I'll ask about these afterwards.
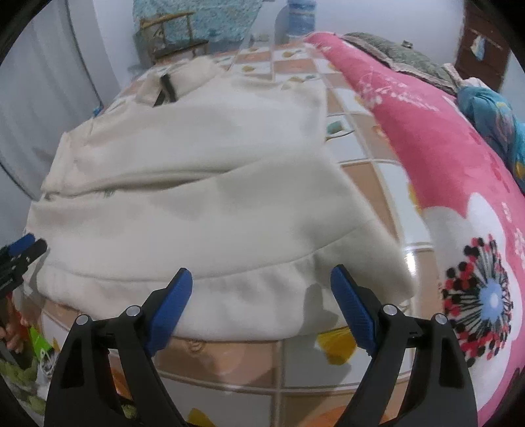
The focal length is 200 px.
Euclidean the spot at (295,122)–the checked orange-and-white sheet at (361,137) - 7.9 centimetres
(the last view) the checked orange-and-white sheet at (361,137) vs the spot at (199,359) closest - The spot at (199,359)
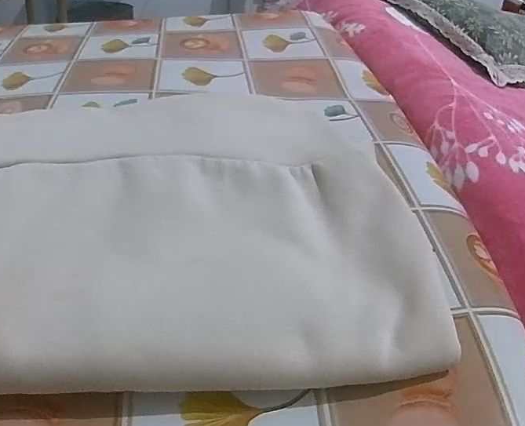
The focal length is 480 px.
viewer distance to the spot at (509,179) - 38.4 centimetres
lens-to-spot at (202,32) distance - 62.8 centimetres
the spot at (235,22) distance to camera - 65.6 centimetres
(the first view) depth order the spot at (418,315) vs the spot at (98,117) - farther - The spot at (98,117)
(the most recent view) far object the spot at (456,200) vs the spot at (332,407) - The spot at (456,200)
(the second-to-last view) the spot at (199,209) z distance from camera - 16.7 centimetres
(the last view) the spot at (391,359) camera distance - 23.1 centimetres
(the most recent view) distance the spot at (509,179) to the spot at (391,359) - 24.0 centimetres
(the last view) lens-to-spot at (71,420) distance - 20.1 centimetres
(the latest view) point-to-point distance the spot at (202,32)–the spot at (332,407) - 53.9 centimetres
